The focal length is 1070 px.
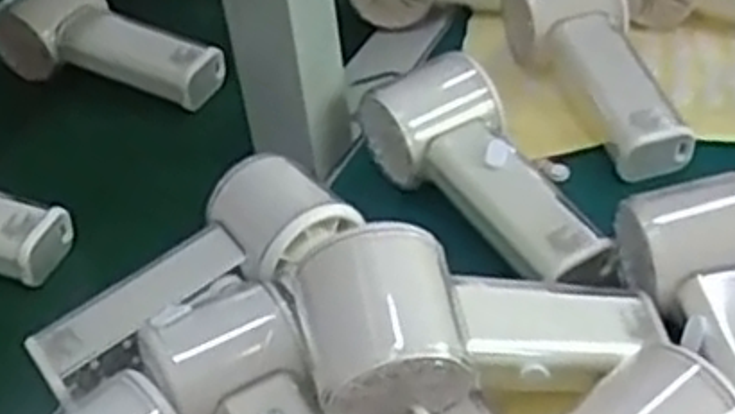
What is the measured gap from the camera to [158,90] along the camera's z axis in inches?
25.38

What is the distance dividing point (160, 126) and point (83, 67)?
60mm

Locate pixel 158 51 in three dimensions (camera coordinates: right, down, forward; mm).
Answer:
(-128, -95, 651)

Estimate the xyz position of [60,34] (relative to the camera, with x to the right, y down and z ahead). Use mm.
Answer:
(-192, -107, 663)

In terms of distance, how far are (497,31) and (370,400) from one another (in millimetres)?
329

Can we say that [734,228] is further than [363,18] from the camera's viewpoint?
No

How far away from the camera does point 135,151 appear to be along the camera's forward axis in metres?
0.69

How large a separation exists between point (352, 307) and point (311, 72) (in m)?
0.19

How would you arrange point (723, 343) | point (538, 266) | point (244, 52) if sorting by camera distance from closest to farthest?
point (723, 343), point (538, 266), point (244, 52)

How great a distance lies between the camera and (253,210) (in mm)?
508

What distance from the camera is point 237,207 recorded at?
1.671ft

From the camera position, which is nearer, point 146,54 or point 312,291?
point 312,291

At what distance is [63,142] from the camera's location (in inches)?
27.74

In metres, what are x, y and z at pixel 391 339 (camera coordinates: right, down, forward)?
(0.008, 0.045, 0.368)

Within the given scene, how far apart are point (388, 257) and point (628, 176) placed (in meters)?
0.21

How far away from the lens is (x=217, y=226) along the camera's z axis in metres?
0.49

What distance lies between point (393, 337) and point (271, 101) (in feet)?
0.71

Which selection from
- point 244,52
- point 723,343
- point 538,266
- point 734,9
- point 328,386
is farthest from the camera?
point 734,9

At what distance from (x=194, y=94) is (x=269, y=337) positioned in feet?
0.80

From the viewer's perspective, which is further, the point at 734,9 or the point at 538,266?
the point at 734,9

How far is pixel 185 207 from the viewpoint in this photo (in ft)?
2.24

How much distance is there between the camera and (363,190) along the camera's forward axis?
57.7 cm

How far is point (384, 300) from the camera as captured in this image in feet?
1.23
